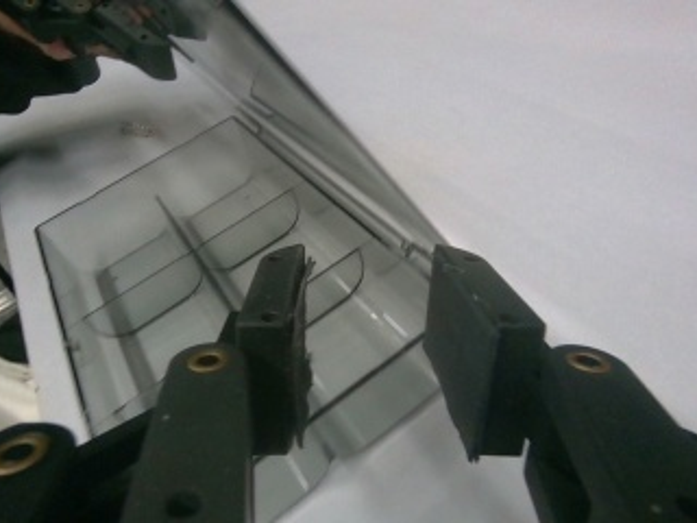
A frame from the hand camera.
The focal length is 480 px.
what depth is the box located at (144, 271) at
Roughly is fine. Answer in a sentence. Looking through the camera, the box located at (144, 271) is about 26 centimeters away.
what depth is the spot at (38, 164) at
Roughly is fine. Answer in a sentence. Looking through the camera, the spot at (38, 164) is about 37 centimeters away.
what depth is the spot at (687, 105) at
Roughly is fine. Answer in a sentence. Looking through the camera, the spot at (687, 105) is about 26 centimeters away.
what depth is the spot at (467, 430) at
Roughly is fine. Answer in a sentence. Looking through the camera, the spot at (467, 430) is about 8 centimeters away.
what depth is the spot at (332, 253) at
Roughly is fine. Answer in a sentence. Looking through the camera, the spot at (332, 253) is about 24 centimeters away.
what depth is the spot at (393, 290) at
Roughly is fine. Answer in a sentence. Looking through the camera, the spot at (393, 290) is about 22 centimeters away.
